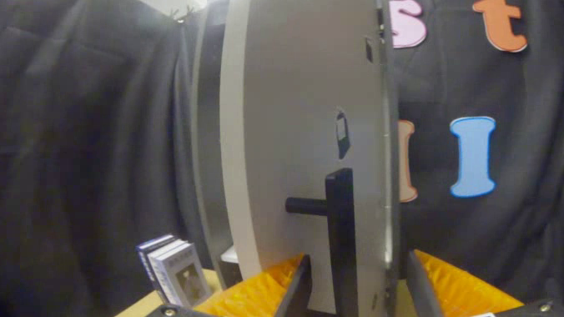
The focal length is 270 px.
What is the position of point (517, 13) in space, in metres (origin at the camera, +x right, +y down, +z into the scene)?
(0.800, -0.623, 0.573)

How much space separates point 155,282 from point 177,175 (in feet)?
1.997

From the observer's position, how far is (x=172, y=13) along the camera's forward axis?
1198mm

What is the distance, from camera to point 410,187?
87.1 cm

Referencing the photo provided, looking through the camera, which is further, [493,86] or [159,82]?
[159,82]

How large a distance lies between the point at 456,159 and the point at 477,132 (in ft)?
0.439

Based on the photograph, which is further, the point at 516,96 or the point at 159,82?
the point at 159,82

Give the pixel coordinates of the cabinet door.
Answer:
(296,114)

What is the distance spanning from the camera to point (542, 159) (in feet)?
2.046

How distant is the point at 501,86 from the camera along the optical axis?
67.4 cm

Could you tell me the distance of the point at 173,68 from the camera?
124.2 cm

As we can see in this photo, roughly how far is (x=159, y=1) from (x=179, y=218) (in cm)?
126.5

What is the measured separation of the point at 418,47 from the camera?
0.785 metres

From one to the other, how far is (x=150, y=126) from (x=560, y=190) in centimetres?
172.9

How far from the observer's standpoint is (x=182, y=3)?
1226 millimetres

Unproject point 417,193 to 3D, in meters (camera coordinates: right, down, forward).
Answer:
(0.465, 0.145, 0.863)

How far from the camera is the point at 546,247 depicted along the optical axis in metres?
0.666
